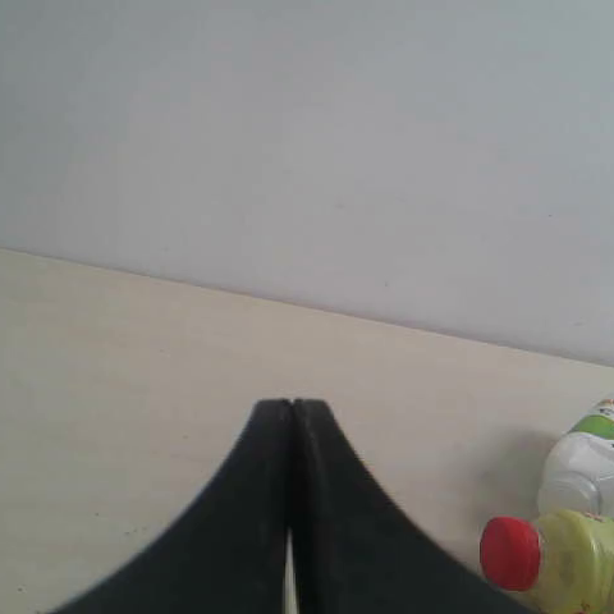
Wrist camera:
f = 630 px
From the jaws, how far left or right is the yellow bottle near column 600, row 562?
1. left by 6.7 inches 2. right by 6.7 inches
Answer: 2
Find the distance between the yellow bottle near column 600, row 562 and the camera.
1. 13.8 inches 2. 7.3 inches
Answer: 1
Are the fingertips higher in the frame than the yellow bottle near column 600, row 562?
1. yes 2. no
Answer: 1
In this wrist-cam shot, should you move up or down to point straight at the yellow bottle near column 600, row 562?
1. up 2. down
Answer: 2
